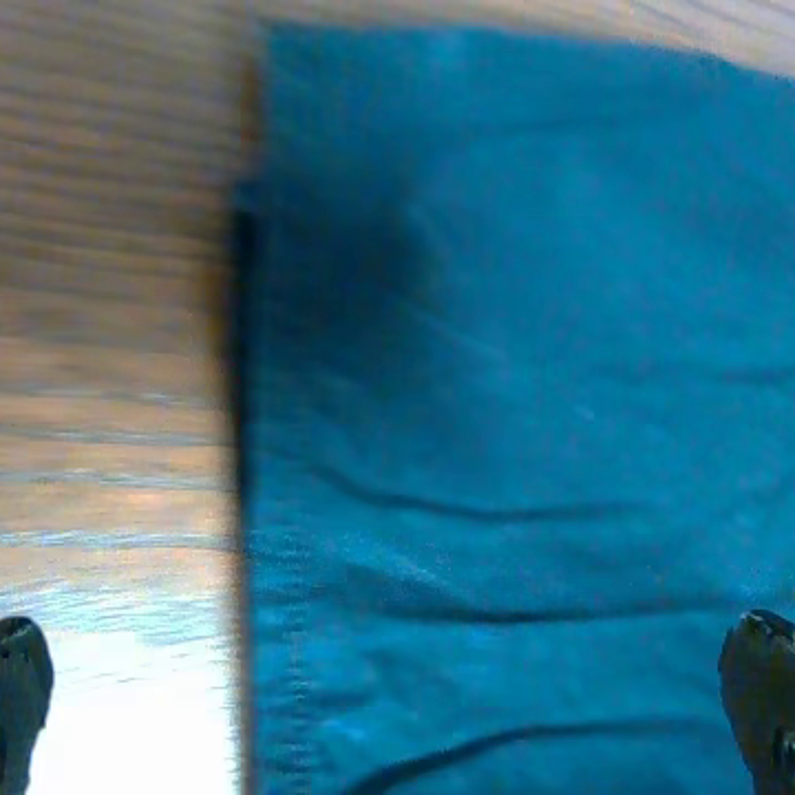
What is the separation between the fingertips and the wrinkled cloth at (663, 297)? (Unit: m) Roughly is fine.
Looks like 0.20 metres.
